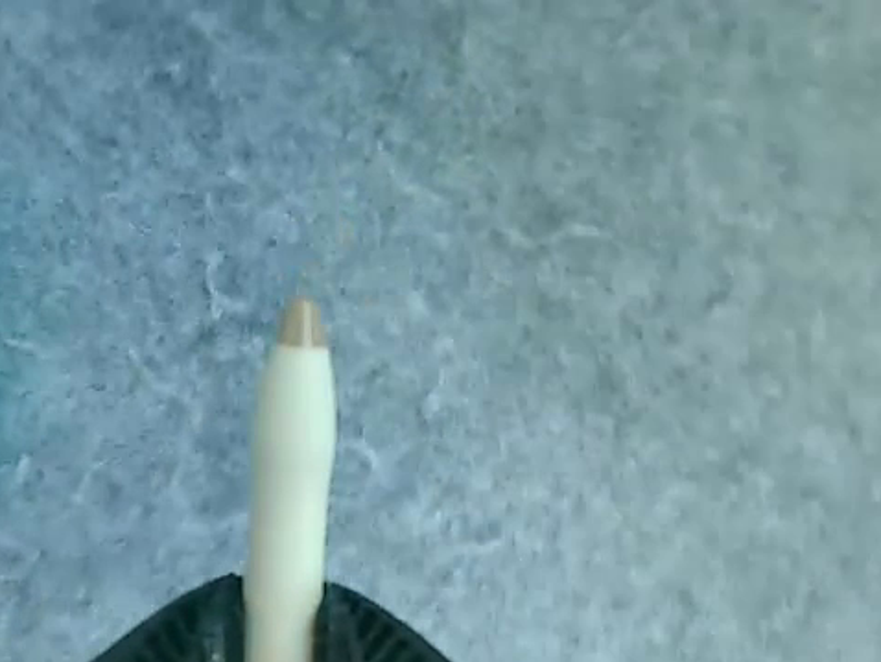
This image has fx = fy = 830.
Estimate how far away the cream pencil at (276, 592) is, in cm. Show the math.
Physical size: about 1.1 cm
Endpoints: (246, 590), (321, 595)
Size in pixels = sqrt((321 - 246)^2 + (595 - 590)^2) = 75 px
Distance = focal length * physical size / size in pixels = 830 * 1.1 / 75 = 12.2 cm
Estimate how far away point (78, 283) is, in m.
0.198
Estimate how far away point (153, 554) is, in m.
0.211
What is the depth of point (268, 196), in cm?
19.7
